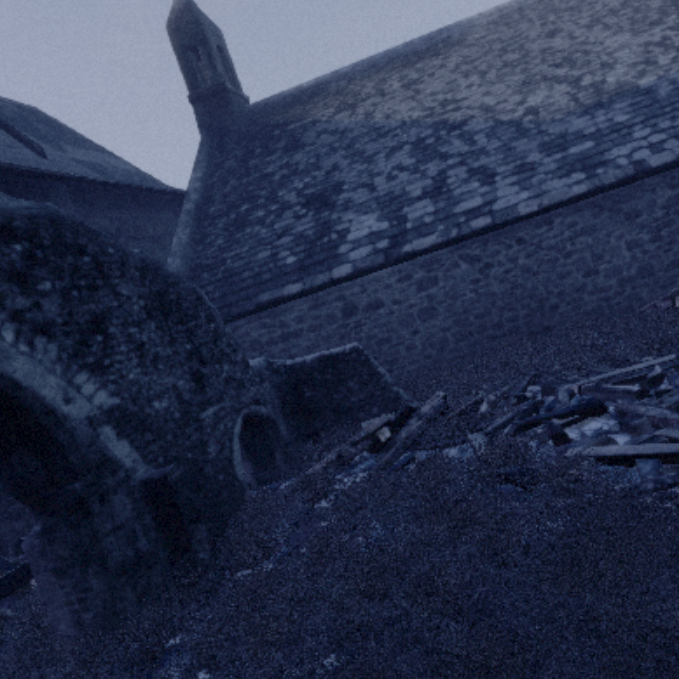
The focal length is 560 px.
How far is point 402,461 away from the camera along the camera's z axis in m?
7.81

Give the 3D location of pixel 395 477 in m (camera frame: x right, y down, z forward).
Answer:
(0.72, 1.65, 6.90)

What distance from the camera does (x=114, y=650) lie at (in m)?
5.69

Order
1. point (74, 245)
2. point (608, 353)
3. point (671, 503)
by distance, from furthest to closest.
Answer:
point (608, 353) > point (74, 245) > point (671, 503)

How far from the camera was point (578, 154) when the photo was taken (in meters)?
11.0

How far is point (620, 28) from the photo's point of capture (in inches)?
509

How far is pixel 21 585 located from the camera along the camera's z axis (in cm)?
824

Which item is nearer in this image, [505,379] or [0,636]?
[0,636]

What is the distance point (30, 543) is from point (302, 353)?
7161 millimetres

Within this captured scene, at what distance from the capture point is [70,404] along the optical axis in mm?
5737

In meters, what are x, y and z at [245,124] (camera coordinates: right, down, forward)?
(-2.86, -6.74, 17.37)

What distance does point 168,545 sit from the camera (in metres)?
6.21

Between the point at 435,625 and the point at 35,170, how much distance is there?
12427 mm

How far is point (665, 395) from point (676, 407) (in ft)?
0.81

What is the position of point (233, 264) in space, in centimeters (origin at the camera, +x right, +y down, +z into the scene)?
(-243, -182, 1345)

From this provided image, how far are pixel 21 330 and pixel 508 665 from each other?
483cm

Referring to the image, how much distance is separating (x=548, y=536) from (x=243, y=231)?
1139 cm

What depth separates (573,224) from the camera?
10670 millimetres

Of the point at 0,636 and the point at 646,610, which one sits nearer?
the point at 646,610

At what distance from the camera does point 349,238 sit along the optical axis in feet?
40.4

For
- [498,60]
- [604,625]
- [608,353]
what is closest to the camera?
[604,625]

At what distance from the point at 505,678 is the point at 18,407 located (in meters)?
4.45

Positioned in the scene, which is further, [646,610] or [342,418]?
[342,418]
